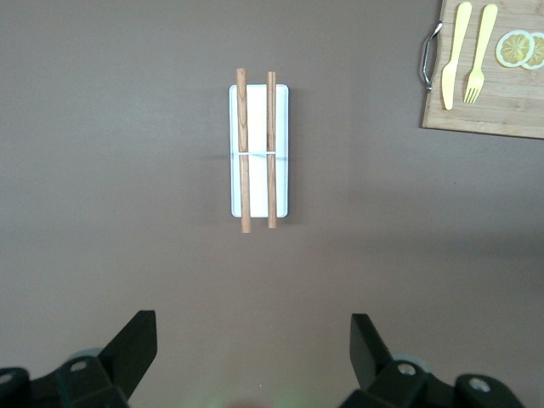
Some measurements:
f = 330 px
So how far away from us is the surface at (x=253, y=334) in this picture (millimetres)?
667 millimetres
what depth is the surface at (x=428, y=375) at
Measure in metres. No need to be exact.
0.10 metres
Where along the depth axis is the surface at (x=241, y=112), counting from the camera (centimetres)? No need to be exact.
47 centimetres
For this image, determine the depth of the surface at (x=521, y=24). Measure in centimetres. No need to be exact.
56 centimetres
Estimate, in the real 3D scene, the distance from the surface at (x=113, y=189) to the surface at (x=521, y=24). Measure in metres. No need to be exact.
0.78 metres
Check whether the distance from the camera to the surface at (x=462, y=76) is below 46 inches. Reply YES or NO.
YES
